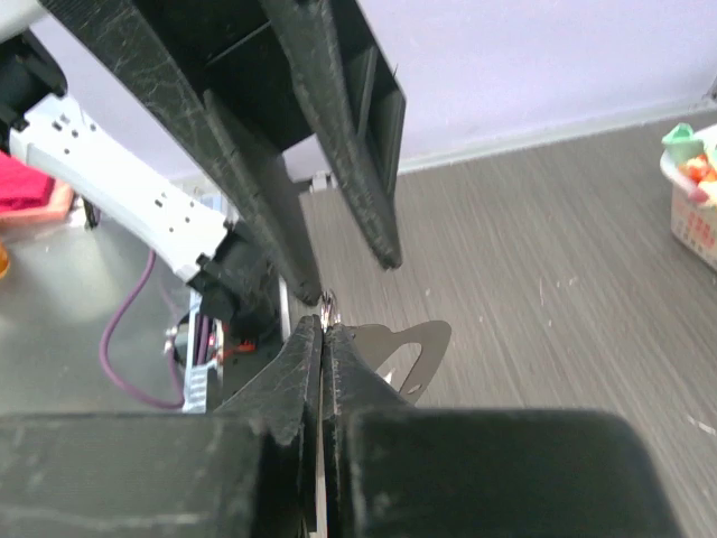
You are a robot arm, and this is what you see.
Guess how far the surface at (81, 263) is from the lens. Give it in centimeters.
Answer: 68.4 cm.
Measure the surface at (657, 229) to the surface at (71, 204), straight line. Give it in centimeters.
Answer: 84.2 cm.
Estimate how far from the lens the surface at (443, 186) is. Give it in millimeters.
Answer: 698 mm.
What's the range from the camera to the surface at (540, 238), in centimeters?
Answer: 61.8 cm.
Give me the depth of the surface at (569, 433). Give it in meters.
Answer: 0.035 m.
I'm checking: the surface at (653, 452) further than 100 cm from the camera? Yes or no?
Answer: No.
